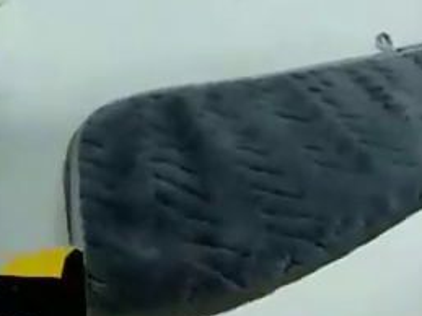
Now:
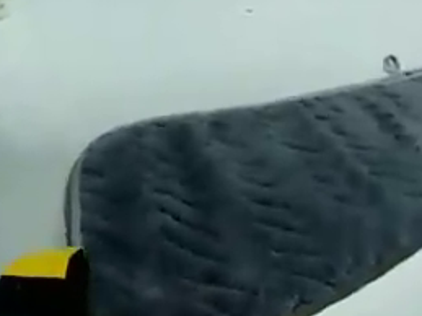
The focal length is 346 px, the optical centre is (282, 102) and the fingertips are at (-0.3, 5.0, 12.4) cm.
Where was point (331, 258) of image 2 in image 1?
[321, 220]
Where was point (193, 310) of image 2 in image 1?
[186, 268]
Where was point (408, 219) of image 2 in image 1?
[397, 186]
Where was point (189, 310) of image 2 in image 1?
[183, 268]
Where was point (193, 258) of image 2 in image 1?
[187, 220]
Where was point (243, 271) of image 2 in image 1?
[236, 232]
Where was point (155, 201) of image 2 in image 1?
[151, 169]
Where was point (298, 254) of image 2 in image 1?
[289, 217]
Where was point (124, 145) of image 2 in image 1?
[121, 116]
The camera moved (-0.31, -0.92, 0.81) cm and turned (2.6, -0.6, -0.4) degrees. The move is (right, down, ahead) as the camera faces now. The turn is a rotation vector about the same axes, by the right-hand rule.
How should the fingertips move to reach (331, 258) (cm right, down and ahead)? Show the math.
Match in image 1: (321, 220)
Lens distortion: too large to triangulate
Estimated depth ≈ 16.8 cm
Right of the camera ≈ 2.6 cm
Down from the camera ≈ 8.2 cm
Offset = (right, down, depth) - fingertips = (2.6, 8.2, 16.8) - (-0.3, 5.0, 12.4) = (2.9, 3.2, 4.4) cm
Is that point where the fingertips would close? no
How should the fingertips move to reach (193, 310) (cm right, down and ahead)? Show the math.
Match in image 1: (186, 268)
Lens distortion: too large to triangulate
Estimated depth ≈ 13.0 cm
Right of the camera ≈ -4.0 cm
Down from the camera ≈ 9.2 cm
Offset = (right, down, depth) - fingertips = (-4.0, 9.2, 13.0) - (-0.3, 5.0, 12.4) = (-3.7, 4.2, 0.6) cm
Is that point where the fingertips would close? no
